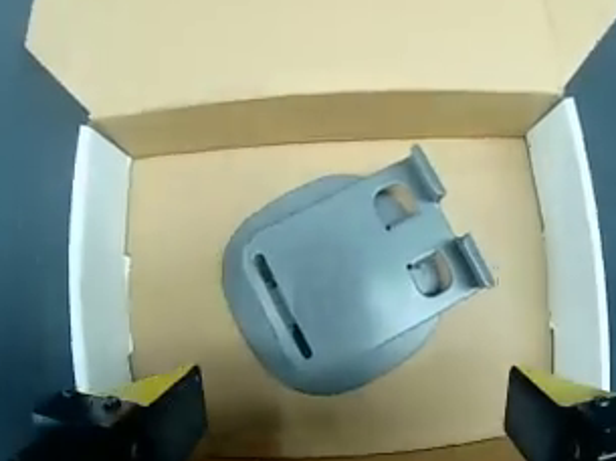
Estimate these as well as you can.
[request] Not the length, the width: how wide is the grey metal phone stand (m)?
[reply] around 0.100 meters
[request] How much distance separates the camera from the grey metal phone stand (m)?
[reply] around 0.176 meters
